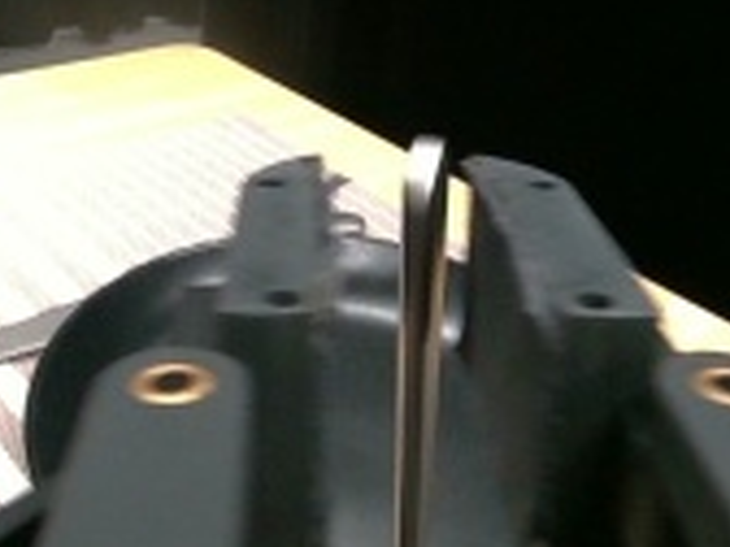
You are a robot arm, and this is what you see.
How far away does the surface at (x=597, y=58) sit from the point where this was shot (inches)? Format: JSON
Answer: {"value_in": 51.8}
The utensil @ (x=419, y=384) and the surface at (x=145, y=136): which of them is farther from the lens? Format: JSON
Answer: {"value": "surface at (x=145, y=136)"}
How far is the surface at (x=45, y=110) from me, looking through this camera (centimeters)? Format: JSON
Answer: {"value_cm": 52.7}
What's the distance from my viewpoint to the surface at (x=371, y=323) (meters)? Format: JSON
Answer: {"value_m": 0.385}
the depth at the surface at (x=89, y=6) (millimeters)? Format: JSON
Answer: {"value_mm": 2330}
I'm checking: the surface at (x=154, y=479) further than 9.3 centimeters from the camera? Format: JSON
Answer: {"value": false}
